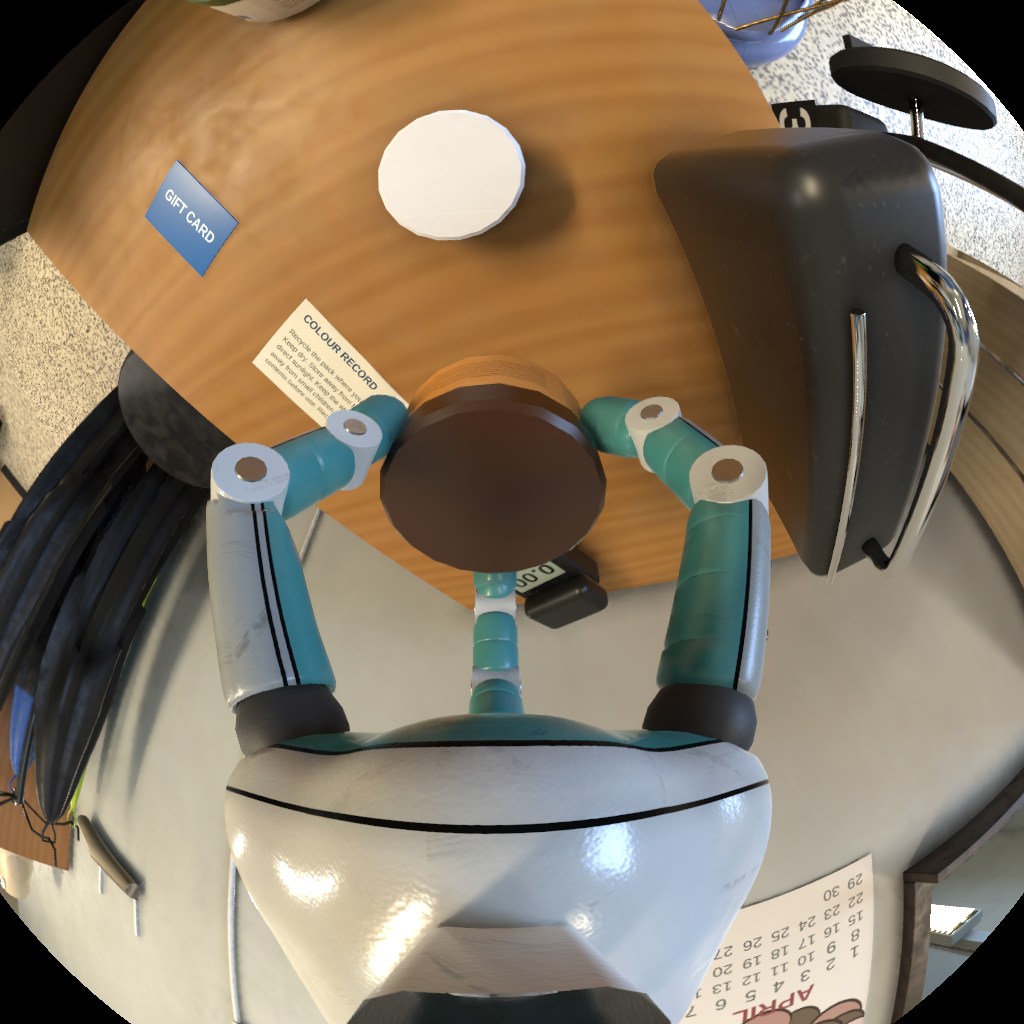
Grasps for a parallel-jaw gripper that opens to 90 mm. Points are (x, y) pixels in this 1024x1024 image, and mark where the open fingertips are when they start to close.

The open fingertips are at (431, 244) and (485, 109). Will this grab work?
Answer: Yes

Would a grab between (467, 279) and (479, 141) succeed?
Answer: No

